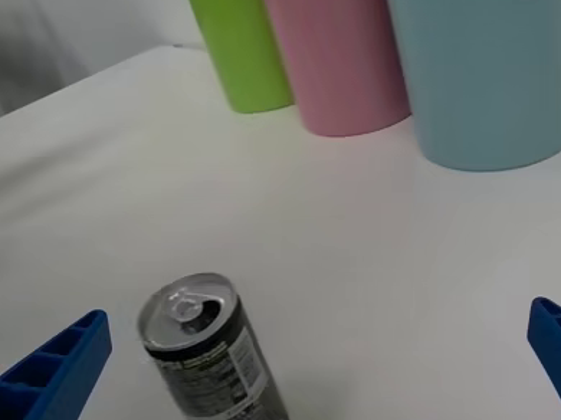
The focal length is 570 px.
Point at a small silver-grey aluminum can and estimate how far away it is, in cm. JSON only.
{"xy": [215, 373], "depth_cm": 27.4}
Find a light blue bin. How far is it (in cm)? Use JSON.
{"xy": [486, 29], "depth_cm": 44.3}
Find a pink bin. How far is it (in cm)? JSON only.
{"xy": [330, 20], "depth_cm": 57.3}
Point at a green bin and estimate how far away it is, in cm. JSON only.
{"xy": [236, 6], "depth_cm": 68.7}
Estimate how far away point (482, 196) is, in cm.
48.1
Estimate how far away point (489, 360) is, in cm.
33.6
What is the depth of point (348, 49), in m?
0.59
